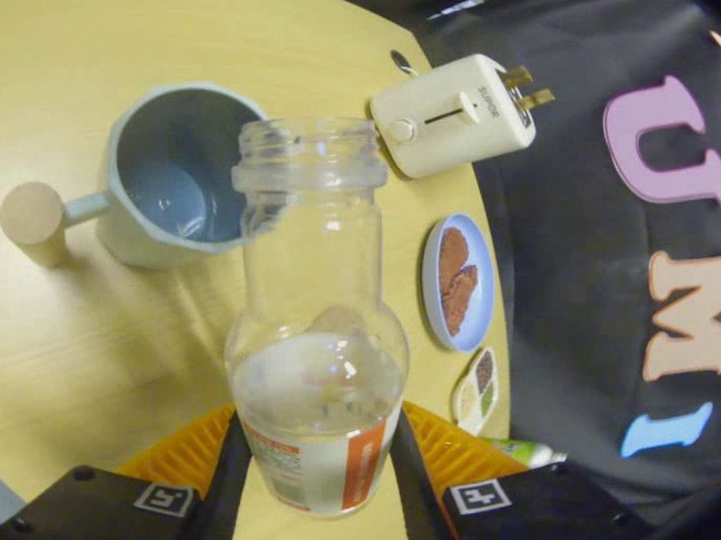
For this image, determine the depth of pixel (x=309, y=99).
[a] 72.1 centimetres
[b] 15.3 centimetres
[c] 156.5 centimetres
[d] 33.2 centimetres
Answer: d
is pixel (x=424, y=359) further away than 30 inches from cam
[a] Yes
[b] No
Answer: b
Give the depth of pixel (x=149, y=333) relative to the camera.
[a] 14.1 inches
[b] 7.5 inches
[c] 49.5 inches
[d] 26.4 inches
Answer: b
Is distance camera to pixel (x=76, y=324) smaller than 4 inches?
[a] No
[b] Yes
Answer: a
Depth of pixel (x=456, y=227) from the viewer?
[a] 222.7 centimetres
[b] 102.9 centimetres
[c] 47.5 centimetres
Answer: c
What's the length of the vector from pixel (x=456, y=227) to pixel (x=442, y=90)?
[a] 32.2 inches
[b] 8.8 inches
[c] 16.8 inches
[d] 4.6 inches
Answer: b
